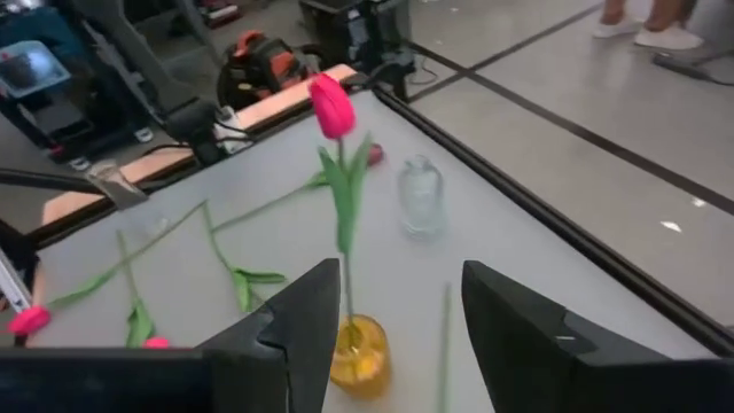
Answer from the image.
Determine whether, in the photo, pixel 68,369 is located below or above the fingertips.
In the photo, pixel 68,369 is below the fingertips.
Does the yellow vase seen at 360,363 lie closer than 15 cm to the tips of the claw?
no
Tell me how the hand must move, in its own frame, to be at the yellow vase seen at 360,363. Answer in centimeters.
The hand-frame displacement from the fingertips to the yellow vase seen at 360,363 is 1.8 cm left, 20.2 cm down and 17.8 cm forward.
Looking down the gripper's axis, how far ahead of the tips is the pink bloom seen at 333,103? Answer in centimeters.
The pink bloom seen at 333,103 lies ahead of the gripper tips, along the gripper axis, by 16.7 cm.
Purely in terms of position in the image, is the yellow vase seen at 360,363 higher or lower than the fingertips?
The yellow vase seen at 360,363 is lower in the image.
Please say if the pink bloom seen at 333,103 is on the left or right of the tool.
The pink bloom seen at 333,103 is positioned to the gripper's left.
